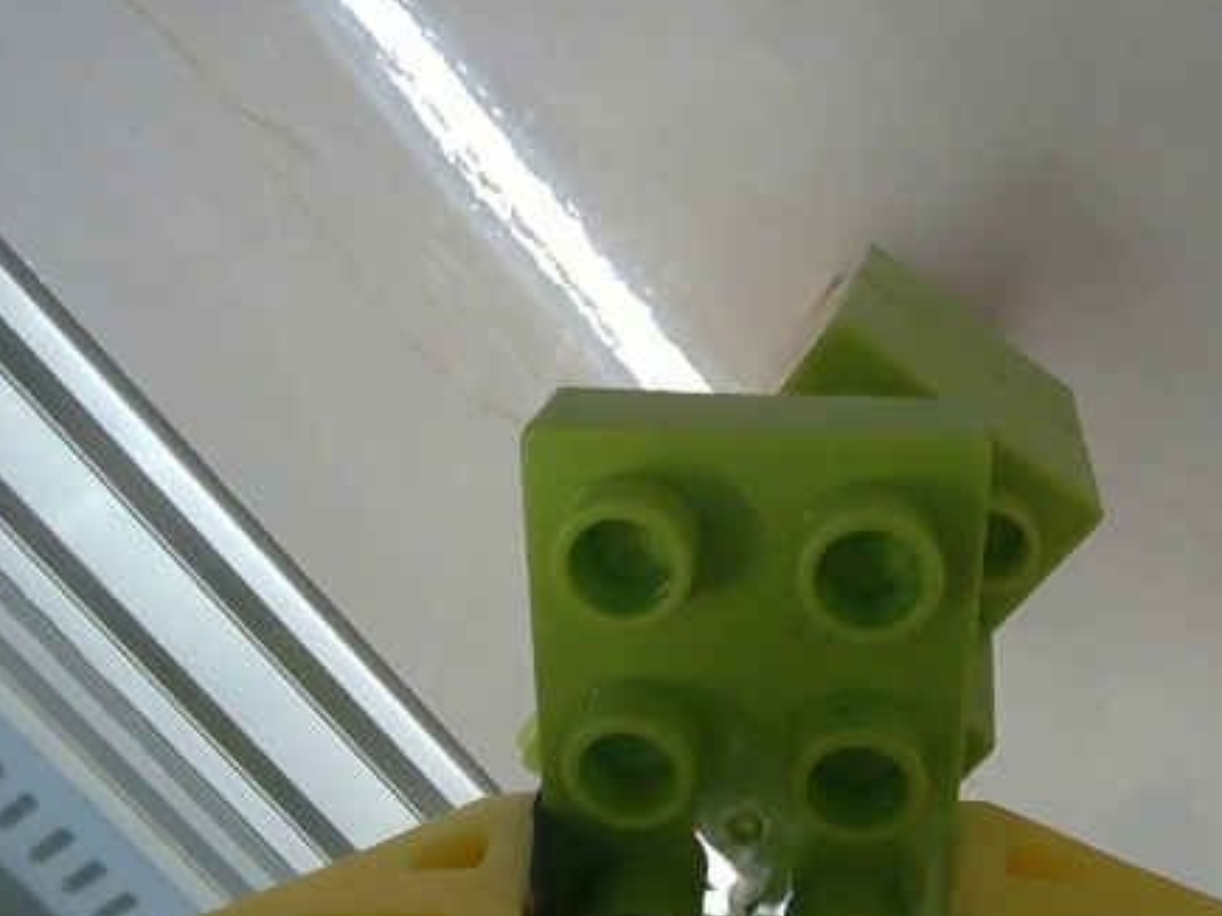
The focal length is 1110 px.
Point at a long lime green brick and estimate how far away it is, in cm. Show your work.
Pixel: (757, 563)
Endpoints: (540, 764), (959, 764)
Apparent size = 959 − 540 = 419 px
Physical size ≈ 3.1 cm
Depth = focal length × physical size / apparent size = 1110 × 3.1 / 419 = 8.2 cm
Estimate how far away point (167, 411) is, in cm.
21.2
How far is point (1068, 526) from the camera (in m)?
0.112
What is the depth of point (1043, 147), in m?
0.164
